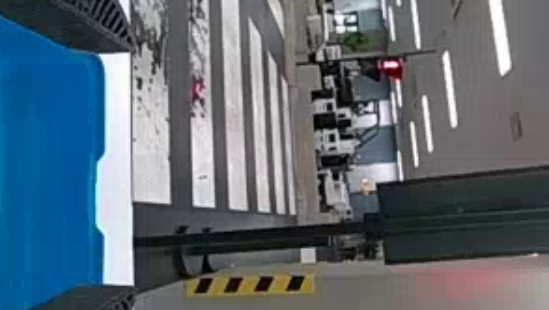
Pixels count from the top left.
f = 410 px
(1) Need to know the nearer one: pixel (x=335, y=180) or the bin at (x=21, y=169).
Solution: The bin at (x=21, y=169)
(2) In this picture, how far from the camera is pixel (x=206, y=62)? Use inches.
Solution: 127.7 in
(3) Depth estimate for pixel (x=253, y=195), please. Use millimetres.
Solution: 4186 mm
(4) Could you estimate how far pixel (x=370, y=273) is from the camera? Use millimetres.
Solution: 2266 mm
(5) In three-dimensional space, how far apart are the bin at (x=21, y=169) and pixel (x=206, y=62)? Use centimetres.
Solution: 292.6 cm
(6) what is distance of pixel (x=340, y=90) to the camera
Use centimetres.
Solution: 746.1 cm
